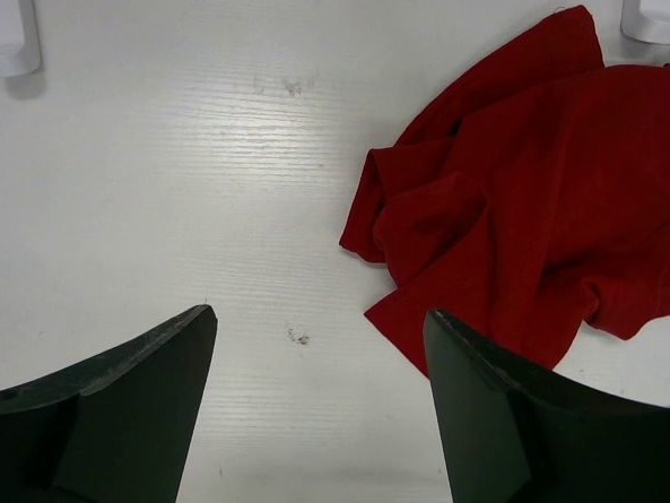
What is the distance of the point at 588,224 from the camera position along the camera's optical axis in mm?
303

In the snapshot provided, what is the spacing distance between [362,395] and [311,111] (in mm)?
216

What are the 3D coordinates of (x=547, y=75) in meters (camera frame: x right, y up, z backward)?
(0.154, 0.128, -0.323)

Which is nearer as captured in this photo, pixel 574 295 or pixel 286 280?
pixel 574 295

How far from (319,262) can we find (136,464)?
0.800ft

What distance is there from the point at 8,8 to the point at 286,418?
352 millimetres

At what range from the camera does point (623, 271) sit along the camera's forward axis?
301 millimetres

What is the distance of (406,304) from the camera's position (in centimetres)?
31.0

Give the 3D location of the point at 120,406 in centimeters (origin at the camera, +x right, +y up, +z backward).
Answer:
(-4.2, -3.1, -8.5)

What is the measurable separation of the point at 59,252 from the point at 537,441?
35.4cm

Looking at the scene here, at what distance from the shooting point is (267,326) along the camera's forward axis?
32.8cm

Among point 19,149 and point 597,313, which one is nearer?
point 597,313

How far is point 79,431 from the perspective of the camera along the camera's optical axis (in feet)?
0.234

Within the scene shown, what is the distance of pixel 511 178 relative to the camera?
295 mm

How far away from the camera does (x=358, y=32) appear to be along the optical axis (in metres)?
0.336

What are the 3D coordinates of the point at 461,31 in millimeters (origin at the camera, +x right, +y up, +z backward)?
(96, 167, -337)

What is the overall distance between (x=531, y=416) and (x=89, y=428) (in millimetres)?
74

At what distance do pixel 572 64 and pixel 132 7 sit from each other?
1.072ft

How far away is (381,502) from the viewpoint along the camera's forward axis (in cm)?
32.6

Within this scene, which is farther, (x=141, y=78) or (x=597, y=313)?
(x=141, y=78)

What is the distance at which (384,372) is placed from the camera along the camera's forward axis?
32.9cm
